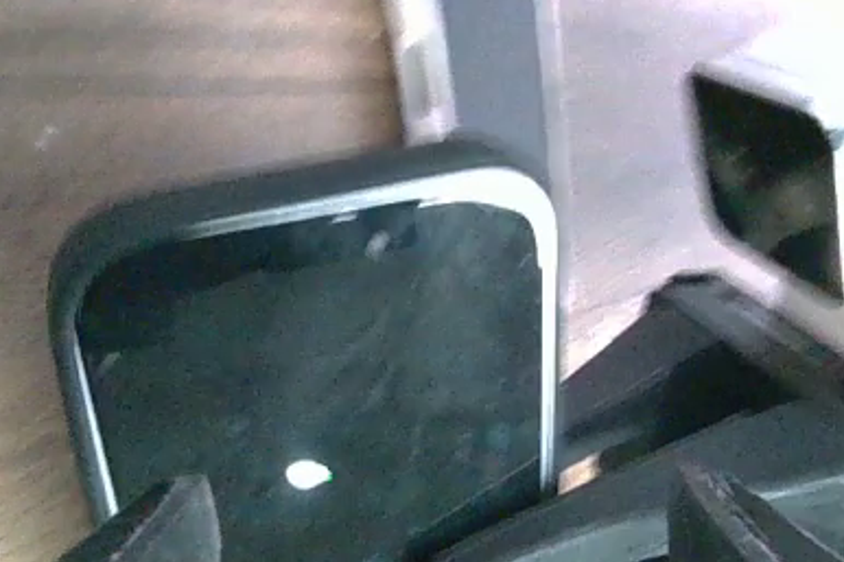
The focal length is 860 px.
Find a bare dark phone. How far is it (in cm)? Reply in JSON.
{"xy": [333, 350], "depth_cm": 12.4}
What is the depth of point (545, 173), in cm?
29.6
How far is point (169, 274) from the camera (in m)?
0.110
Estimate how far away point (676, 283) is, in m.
0.205
